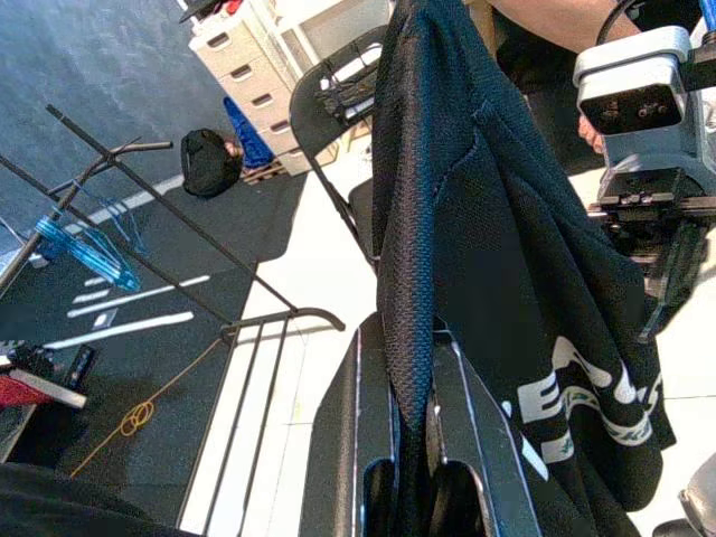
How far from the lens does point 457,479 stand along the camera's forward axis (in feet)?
0.208

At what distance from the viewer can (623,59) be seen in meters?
0.237

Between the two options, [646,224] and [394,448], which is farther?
[646,224]

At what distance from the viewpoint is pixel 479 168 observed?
0.452 feet

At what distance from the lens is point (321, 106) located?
3.608 feet

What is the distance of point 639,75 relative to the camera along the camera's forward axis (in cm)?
22.9

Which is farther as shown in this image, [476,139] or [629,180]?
[629,180]

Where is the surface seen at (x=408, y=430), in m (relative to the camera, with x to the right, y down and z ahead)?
(0.007, 0.025, 0.071)

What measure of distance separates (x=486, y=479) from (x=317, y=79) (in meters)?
1.148

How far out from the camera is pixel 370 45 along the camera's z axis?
108.0 centimetres

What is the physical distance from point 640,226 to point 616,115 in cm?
7.0

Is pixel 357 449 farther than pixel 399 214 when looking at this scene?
No

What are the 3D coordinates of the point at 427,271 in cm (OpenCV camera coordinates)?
(1.2, 0.1, 8.1)

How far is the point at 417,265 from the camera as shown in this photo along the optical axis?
8.0 cm

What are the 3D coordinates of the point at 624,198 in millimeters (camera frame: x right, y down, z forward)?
(162, -42, 276)

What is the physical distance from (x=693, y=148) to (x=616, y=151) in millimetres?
40

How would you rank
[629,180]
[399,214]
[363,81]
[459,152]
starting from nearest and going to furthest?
1. [399,214]
2. [459,152]
3. [629,180]
4. [363,81]

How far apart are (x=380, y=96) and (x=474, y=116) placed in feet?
0.113

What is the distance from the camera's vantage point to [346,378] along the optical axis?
0.248 feet

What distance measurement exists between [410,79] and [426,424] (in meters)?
0.071

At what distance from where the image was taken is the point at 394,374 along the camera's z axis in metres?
0.074

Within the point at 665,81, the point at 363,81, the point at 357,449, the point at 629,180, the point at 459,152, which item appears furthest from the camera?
the point at 363,81
